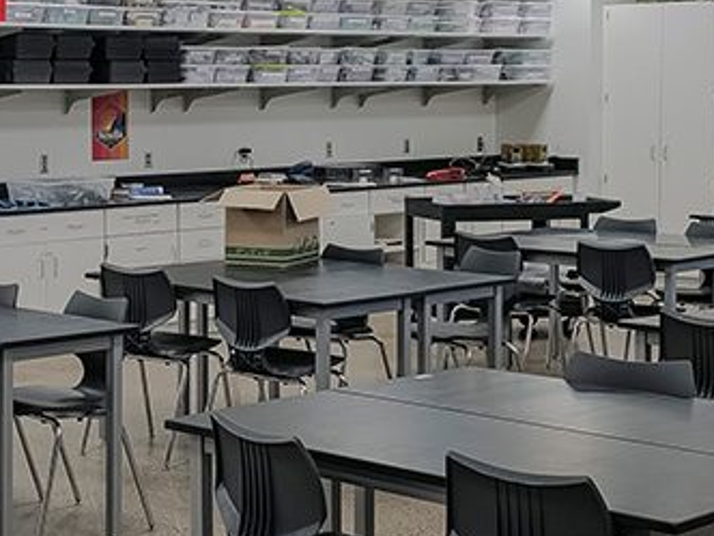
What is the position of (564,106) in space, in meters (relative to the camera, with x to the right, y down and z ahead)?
(1.51, -1.18, 14.89)

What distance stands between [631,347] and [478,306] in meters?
1.58

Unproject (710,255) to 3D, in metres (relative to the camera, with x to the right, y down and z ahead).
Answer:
(1.69, -0.06, 9.79)

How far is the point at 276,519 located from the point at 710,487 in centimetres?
92

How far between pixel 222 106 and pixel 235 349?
5.38 meters

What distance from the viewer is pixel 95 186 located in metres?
11.6

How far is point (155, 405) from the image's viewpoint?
932 cm

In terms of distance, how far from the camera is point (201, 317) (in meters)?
8.79

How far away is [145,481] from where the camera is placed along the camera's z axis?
7597 mm

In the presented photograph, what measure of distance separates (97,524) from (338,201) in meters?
6.09

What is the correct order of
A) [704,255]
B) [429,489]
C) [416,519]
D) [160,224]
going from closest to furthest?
[429,489] → [416,519] → [704,255] → [160,224]

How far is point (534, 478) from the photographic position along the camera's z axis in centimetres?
388

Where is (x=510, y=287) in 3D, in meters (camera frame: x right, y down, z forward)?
(0.68, 0.09, 9.02)

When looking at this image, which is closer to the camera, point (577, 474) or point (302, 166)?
point (577, 474)

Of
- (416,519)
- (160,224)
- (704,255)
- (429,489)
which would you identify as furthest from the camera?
(160,224)

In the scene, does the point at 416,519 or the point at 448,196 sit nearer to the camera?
the point at 416,519

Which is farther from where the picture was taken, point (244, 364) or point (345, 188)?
point (345, 188)

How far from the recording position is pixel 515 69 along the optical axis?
14575 mm

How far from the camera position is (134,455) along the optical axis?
8092mm

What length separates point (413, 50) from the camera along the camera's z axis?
13.9 meters

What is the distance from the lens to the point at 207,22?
12.1 m

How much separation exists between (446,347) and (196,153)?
9.70ft

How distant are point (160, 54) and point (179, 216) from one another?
39.3 inches
